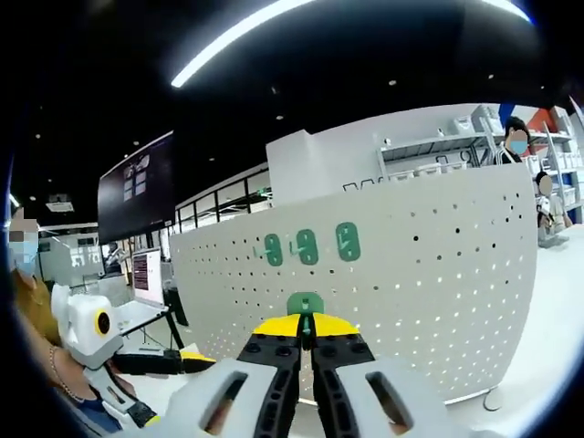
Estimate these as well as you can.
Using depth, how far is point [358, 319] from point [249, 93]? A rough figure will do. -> About 2.66m, straight-line.
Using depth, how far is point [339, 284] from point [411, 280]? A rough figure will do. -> About 0.09m, straight-line.
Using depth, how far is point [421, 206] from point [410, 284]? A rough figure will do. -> About 0.09m, straight-line.
